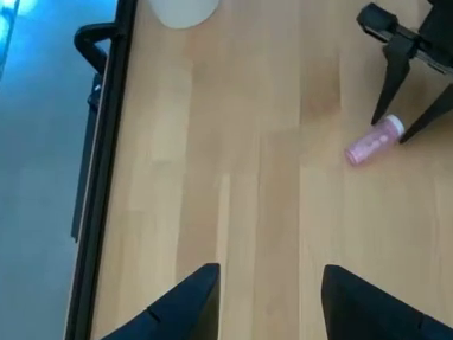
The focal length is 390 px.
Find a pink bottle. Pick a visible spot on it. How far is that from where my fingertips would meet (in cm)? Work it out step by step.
Where the fingertips would meet: at (273, 284), depth ≈ 11.0 cm
Pink bottle: at (385, 132), depth ≈ 41.6 cm
Ahead = object depth − fingertip depth = 41.6 − 11.0 = 30.6 cm
Right of the fingertips ≈ 15.1 cm
Down from the fingertips ≈ -11.2 cm
Total distance = √(ahead² + right² + down²) = √(30.6² + 15.1² + (-11.2)²) = 35.9 cm
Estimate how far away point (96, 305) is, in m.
0.46
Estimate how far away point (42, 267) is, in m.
1.46
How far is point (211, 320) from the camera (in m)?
0.09
